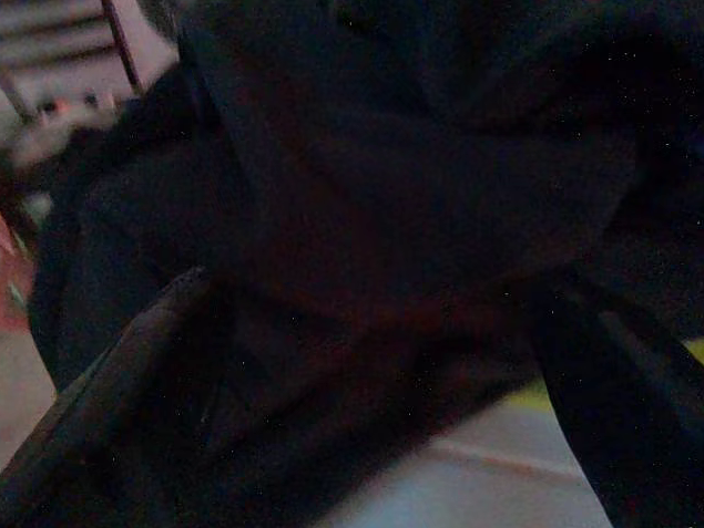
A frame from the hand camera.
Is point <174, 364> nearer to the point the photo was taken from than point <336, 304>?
yep
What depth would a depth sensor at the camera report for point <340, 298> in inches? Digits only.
3.7
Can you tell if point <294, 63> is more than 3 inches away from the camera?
yep
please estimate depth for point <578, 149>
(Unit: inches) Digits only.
3.6
